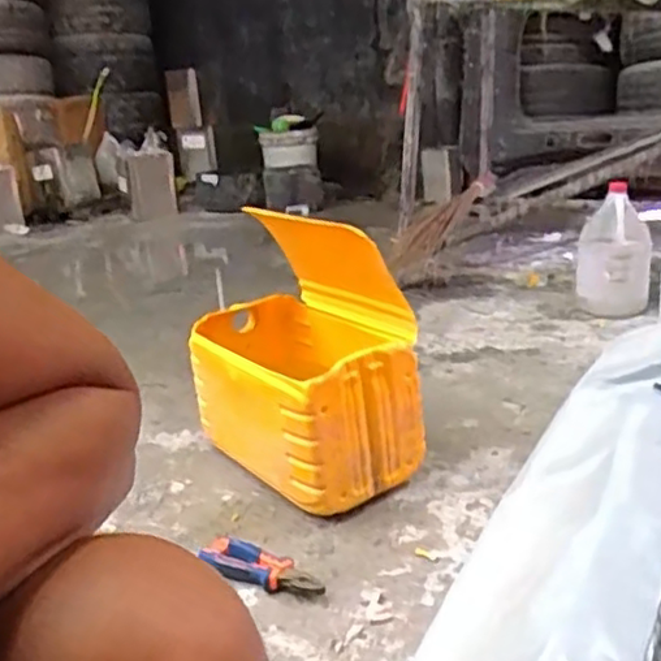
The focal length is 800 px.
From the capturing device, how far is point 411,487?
4.118ft

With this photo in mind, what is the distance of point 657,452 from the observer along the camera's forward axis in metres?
0.784

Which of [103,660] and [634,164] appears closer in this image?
[103,660]

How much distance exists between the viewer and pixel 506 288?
2223 mm

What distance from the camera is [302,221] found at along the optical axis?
122.5cm

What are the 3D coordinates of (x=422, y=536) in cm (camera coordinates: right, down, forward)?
(13.1, 29.5, 114.4)

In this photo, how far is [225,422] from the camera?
1345mm

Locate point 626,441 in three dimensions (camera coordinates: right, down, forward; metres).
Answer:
(0.298, 0.112, 0.801)

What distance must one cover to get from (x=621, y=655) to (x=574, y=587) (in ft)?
0.257

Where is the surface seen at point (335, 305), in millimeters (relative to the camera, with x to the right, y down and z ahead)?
(8, -44, 1387)

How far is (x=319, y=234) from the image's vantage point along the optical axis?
3.985 feet

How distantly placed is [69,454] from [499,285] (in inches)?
80.03

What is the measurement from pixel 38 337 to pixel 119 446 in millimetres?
55

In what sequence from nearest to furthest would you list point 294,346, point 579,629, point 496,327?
1. point 579,629
2. point 294,346
3. point 496,327

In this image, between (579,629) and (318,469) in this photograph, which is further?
(318,469)

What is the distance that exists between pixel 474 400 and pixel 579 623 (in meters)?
1.032

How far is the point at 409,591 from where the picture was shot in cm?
103.5

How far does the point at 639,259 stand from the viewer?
5.966 feet

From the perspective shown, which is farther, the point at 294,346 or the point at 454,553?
the point at 294,346

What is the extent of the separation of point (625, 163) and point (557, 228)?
666 mm

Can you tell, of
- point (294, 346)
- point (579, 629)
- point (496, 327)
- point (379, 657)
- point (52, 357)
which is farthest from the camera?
point (496, 327)

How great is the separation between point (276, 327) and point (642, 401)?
31.48 inches

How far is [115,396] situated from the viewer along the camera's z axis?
0.329 meters
